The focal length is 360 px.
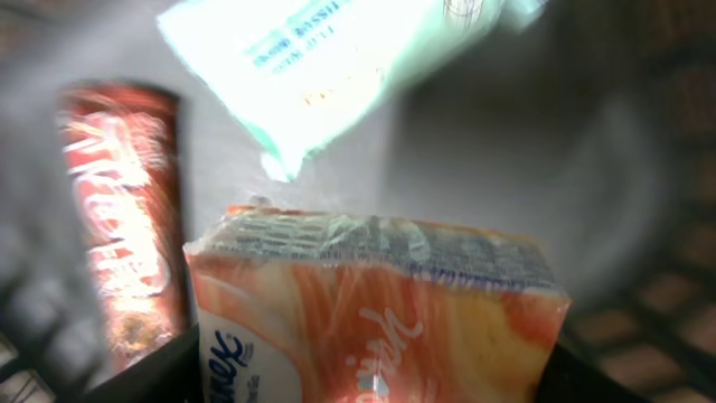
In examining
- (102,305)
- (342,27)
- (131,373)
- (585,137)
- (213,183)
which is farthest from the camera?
(102,305)

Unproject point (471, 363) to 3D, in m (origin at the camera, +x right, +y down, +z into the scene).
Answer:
(0.021, 0.030, 0.068)

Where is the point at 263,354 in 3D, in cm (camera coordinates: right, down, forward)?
(-1.9, 2.9, 6.9)

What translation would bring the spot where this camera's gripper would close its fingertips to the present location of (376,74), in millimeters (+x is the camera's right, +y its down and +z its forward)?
(7, -82, 42)

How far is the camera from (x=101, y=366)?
0.226 metres

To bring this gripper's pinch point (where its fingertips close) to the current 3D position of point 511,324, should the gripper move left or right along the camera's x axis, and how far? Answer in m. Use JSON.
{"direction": "right", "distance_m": 0.028}

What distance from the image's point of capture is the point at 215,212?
7.35 inches

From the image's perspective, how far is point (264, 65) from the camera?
0.139 meters

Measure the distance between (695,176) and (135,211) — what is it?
243mm

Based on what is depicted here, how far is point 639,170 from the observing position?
6.16 inches

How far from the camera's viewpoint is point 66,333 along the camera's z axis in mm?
221

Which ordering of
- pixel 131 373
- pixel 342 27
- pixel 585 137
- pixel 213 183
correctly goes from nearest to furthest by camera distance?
pixel 131 373 → pixel 342 27 → pixel 585 137 → pixel 213 183

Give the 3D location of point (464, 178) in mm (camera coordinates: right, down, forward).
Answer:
(48, -11, 168)

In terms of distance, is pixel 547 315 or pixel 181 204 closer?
pixel 547 315

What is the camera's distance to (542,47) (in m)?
0.148

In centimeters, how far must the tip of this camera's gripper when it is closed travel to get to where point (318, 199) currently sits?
9.3

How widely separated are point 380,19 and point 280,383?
12.1cm

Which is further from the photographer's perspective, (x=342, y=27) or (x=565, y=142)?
(x=565, y=142)

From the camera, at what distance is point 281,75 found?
139mm

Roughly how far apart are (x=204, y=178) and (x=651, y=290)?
214 millimetres

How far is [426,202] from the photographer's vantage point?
174mm

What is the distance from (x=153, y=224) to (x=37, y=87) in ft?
0.284

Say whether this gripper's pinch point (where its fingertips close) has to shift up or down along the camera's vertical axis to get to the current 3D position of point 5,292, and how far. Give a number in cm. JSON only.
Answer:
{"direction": "down", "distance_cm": 2.0}

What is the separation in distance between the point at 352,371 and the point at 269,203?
125 mm

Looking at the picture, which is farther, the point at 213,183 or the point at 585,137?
the point at 213,183

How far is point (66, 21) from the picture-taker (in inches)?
6.17
